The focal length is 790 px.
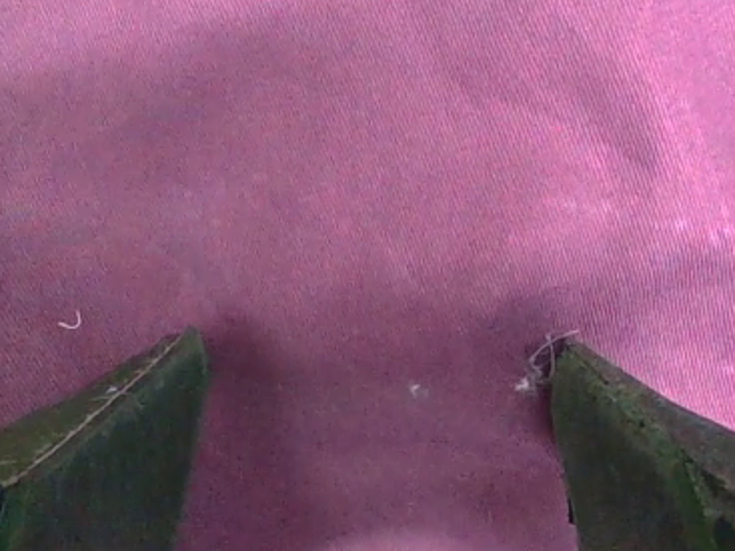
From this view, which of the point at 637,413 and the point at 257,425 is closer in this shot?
the point at 637,413

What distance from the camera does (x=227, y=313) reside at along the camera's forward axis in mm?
146

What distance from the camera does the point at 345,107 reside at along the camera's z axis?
138 mm

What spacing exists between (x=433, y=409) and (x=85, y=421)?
6.9 centimetres

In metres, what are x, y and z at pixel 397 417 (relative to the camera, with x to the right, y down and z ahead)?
(0.006, 0.027, 0.149)

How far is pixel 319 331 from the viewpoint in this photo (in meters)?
0.14

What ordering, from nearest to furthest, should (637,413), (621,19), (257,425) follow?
(637,413) < (621,19) < (257,425)

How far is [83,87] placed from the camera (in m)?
0.14

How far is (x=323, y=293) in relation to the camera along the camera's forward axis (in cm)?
14.2

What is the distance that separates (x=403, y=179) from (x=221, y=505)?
2.86 inches

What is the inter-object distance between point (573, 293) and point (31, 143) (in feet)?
0.33

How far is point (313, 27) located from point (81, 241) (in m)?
0.06

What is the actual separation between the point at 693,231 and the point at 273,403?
8.2 centimetres

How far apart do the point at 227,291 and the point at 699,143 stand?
88 millimetres

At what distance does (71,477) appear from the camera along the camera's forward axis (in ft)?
0.29

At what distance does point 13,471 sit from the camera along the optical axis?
0.274ft

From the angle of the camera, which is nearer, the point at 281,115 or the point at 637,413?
the point at 637,413

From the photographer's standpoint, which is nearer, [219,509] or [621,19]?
[621,19]

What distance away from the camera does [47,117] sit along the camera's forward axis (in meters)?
0.14

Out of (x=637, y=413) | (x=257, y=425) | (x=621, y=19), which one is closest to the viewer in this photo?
(x=637, y=413)

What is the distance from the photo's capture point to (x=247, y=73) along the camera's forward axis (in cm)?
13.7

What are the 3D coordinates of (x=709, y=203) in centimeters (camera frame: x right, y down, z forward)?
(6.0, -1.3, 13.5)

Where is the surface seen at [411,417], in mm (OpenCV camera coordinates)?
(8, 27, 149)
